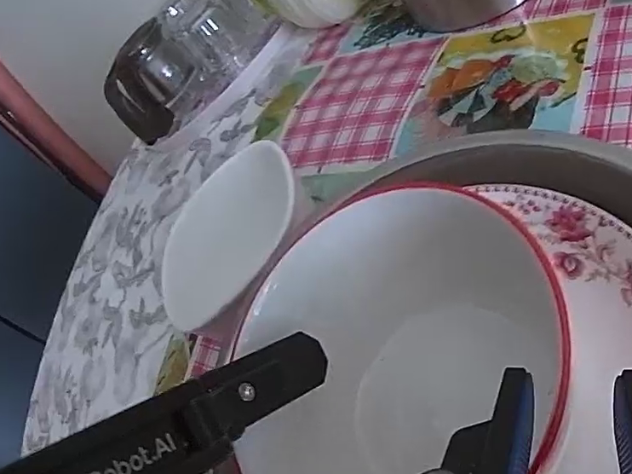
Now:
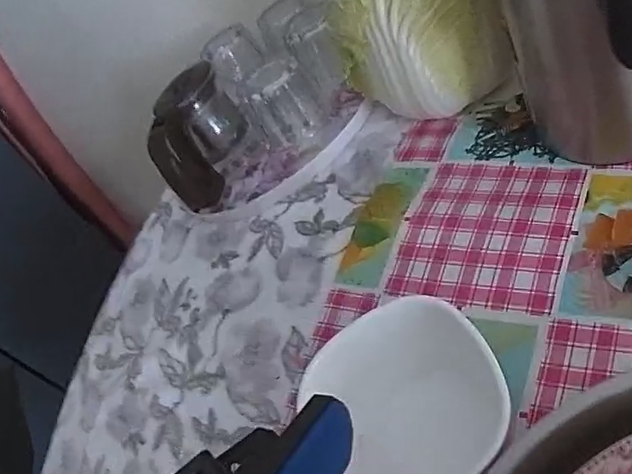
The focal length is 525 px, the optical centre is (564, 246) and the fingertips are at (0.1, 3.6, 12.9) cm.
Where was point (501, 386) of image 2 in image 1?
[290, 195]
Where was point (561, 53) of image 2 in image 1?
out of view
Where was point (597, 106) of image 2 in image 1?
out of view
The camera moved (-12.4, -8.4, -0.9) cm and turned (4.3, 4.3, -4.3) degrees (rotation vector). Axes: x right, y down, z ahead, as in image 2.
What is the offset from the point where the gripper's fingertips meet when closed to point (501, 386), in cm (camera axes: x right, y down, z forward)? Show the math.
Match in image 1: (290, 195)
Lens distortion: too large to triangulate
Depth by eye ≈ 23.5 cm
Right of the camera ≈ -2.9 cm
Down from the camera ≈ 6.5 cm
Offset = (right, down, depth) − fingertips = (-2.9, 6.5, 23.5) − (0.1, 3.6, 12.9) = (-3.0, 2.9, 10.6) cm
Between the fingers? no
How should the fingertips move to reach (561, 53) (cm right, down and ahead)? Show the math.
Match in image 1: out of view, so can't triangulate
Depth by eye ≈ 31.6 cm
Right of the camera ≈ -0.2 cm
Down from the camera ≈ -12.2 cm
Offset = (right, down, depth) − fingertips = (-0.2, -12.2, 31.6) − (0.1, 3.6, 12.9) = (-0.3, -15.8, 18.7) cm
Between the fingers? no
